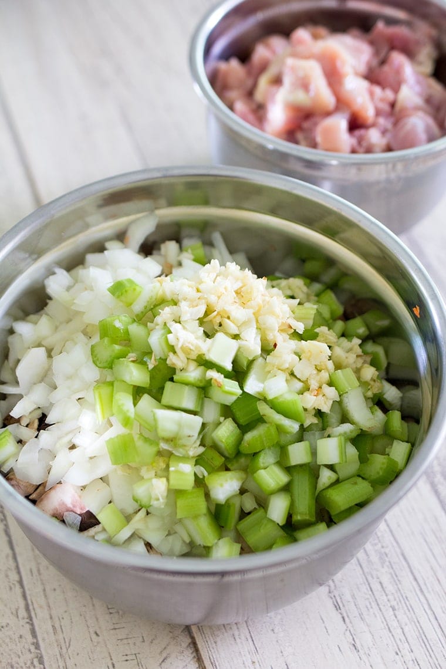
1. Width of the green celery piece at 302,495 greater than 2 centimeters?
no
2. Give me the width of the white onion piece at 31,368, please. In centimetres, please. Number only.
1.1
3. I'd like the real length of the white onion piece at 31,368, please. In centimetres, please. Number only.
1.9
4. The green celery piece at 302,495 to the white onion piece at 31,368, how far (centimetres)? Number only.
11.7
